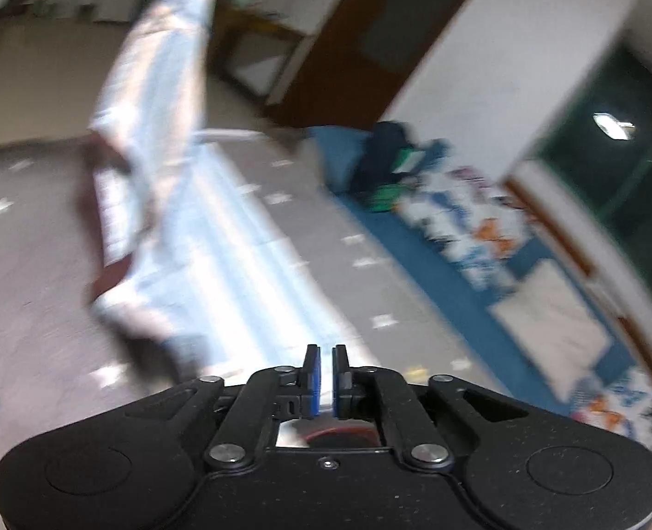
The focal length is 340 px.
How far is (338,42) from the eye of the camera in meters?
2.189

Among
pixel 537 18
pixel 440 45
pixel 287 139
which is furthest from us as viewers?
pixel 287 139

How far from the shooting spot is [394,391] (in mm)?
84

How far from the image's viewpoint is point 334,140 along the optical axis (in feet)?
4.339

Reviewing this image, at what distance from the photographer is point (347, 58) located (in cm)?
233.9

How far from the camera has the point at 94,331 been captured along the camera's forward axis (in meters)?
0.235

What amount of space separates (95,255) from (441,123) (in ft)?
6.489

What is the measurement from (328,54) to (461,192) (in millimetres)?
1543

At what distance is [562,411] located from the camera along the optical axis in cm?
116.4

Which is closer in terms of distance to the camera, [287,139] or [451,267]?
[451,267]

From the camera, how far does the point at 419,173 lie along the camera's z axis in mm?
1627

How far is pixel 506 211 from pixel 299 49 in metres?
1.898

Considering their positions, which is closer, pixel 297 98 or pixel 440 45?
pixel 440 45

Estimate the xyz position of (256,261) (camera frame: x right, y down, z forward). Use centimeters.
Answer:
(-8.0, -0.4, 39.2)

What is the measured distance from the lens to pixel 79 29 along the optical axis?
7.352 feet

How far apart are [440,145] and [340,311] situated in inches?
60.27

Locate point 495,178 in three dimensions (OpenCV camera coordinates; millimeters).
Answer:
(951, -489, 1728)

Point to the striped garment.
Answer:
[157, 114]
